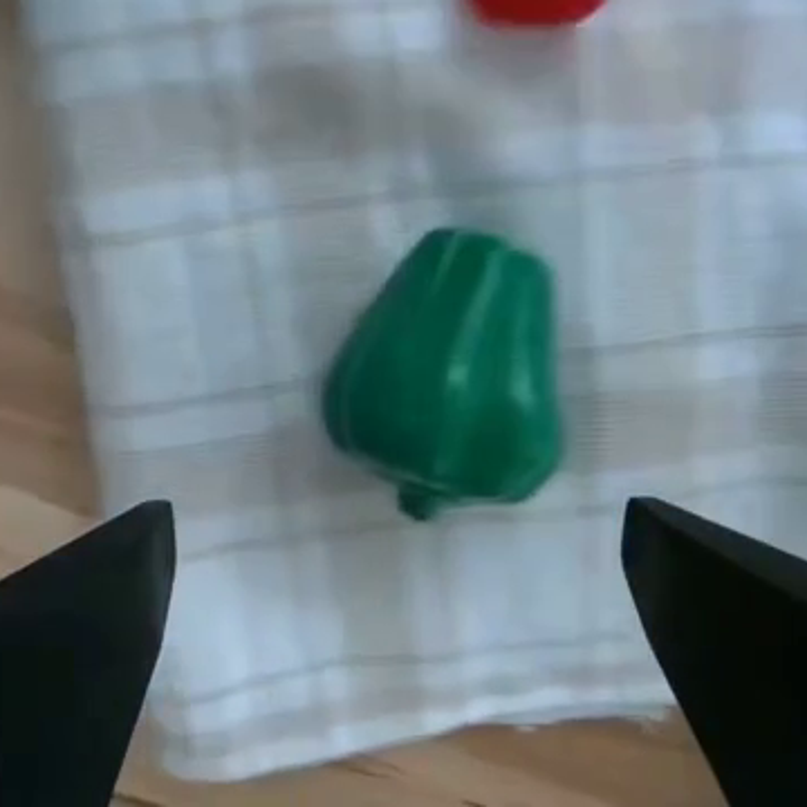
How close are the fingertips to the dark green pepper, distance-wise, in cm? No need to be exact. 4 centimeters in a straight line.
